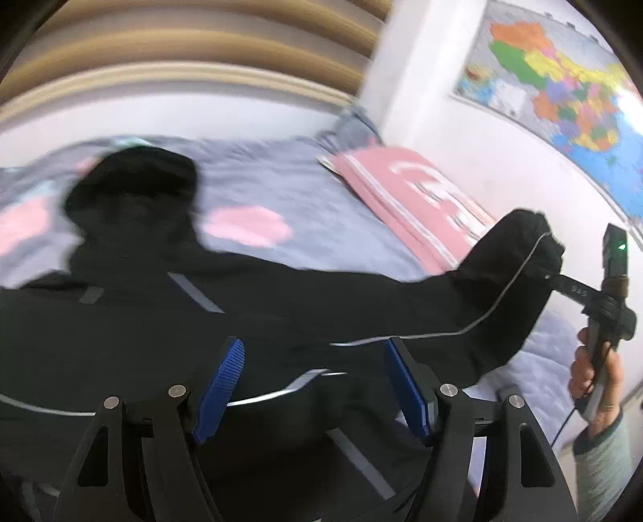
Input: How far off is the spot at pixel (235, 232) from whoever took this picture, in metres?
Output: Roughly 0.409m.
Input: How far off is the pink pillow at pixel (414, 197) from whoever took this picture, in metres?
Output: Roughly 0.580m.
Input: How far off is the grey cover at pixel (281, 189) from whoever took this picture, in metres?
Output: Roughly 0.582m.
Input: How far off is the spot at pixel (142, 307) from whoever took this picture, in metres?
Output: Roughly 0.236m.
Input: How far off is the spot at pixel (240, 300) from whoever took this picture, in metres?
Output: Roughly 0.291m.
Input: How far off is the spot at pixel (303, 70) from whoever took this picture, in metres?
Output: Roughly 0.633m.
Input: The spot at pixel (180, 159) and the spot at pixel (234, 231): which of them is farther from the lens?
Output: The spot at pixel (234, 231) is more distant.
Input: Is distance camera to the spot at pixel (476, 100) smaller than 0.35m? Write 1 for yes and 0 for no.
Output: 0
